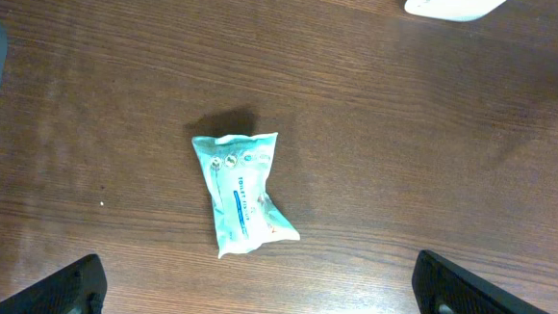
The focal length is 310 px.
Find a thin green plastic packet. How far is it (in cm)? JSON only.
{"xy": [236, 155], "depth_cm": 29.3}
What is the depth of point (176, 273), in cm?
32.3
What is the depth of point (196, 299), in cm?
32.6
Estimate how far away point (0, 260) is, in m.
0.303
